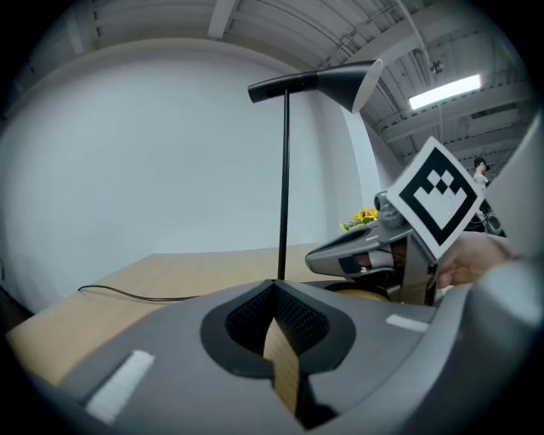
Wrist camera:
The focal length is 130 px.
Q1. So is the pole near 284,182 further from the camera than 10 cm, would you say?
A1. Yes.

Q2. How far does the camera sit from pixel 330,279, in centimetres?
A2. 27.8 cm.

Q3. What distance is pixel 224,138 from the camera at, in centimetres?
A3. 66.0 cm.

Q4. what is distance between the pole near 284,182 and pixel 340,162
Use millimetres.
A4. 1091 mm.

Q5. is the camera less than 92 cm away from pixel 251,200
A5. Yes.

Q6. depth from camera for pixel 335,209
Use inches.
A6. 41.0 in.

